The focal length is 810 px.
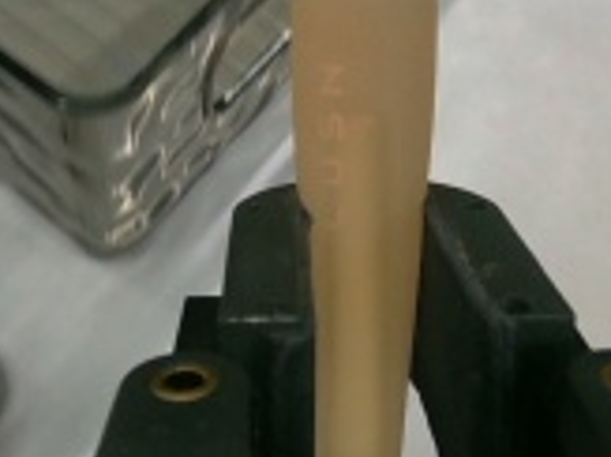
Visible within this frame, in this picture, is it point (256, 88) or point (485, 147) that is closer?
point (256, 88)

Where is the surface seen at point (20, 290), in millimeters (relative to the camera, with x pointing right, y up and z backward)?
(-72, -15, -202)

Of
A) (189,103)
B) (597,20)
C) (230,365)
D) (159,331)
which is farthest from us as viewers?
(597,20)

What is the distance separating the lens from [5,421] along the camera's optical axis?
190 mm

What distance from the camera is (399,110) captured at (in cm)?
8.0

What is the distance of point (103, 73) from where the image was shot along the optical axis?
8.96 inches

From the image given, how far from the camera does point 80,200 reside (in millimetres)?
181

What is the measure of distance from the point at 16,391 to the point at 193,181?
68mm

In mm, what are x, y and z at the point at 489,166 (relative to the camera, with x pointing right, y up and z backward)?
(54, 18, -240)

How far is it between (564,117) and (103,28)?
0.467 ft

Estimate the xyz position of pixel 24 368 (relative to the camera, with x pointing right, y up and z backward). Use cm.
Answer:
(-6.8, -3.4, -19.5)

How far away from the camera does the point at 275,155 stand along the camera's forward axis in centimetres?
23.0

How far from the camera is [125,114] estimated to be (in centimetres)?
14.7

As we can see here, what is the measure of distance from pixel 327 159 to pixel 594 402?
3.3 centimetres

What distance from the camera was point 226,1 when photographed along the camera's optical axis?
6.05 inches

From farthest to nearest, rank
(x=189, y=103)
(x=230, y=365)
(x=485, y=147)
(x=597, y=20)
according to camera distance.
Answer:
1. (x=597, y=20)
2. (x=485, y=147)
3. (x=189, y=103)
4. (x=230, y=365)

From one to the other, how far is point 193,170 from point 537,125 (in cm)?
10.9

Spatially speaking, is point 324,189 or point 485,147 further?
point 485,147

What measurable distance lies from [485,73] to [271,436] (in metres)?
0.201

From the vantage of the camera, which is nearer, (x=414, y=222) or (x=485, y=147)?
(x=414, y=222)

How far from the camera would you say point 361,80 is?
0.079 m

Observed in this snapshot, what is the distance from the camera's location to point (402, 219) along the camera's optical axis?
0.082 metres
